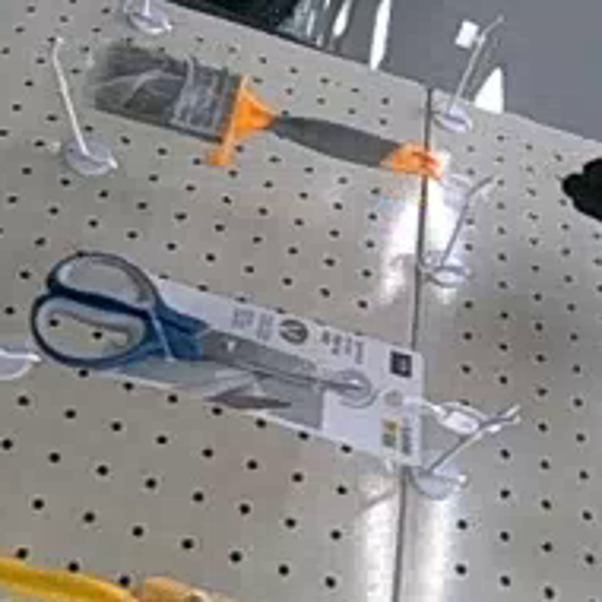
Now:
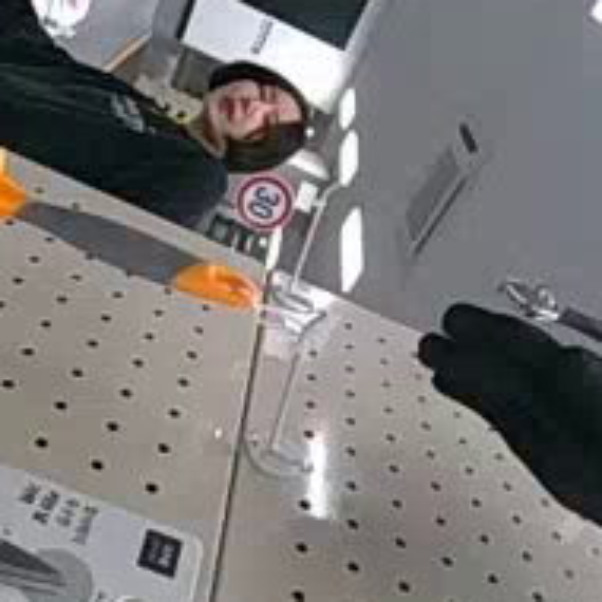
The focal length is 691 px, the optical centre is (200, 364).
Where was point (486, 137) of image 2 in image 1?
out of view
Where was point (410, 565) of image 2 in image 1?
[546, 342]
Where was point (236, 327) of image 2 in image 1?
hidden
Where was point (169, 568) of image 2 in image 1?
[407, 372]
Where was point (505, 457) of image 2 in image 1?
out of view
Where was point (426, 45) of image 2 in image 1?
out of view
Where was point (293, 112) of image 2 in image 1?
out of view
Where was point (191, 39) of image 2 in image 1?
out of view
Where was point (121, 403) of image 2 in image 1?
[333, 243]
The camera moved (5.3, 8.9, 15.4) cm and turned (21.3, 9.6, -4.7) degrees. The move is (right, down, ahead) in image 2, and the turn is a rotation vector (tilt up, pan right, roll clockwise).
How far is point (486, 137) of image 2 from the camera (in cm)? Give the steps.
Same point in image 1: out of view, so can't triangulate
Estimated depth ≈ 342.3 cm
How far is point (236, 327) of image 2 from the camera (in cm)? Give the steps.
Same point in image 1: hidden, so can't triangulate
Estimated depth ≈ 47.3 cm
